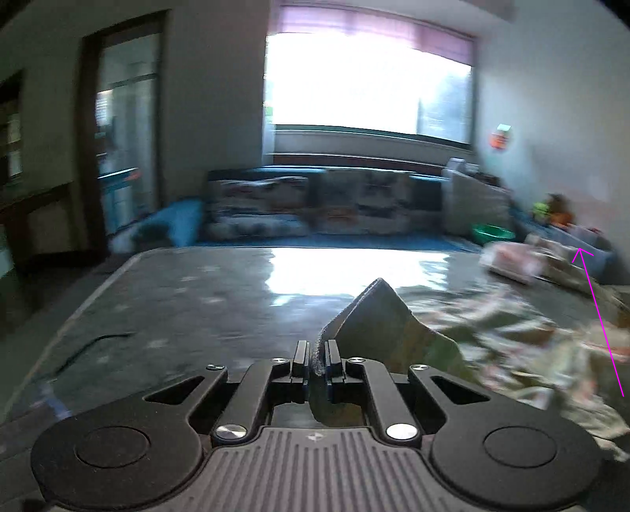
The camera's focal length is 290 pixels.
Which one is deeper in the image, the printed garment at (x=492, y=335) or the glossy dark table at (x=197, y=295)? The glossy dark table is the farther one.
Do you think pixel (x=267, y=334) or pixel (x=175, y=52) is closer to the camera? That would be pixel (x=267, y=334).
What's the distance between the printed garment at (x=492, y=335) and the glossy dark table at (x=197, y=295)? Around 0.45 m.
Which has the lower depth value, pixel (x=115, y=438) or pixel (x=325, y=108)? I'd say pixel (x=115, y=438).
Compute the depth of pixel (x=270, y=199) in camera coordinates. The camera is 1.74 m from pixel (x=270, y=199).
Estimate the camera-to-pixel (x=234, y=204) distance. About 1.70 m.
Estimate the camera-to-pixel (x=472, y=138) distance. 2.51 m or so.
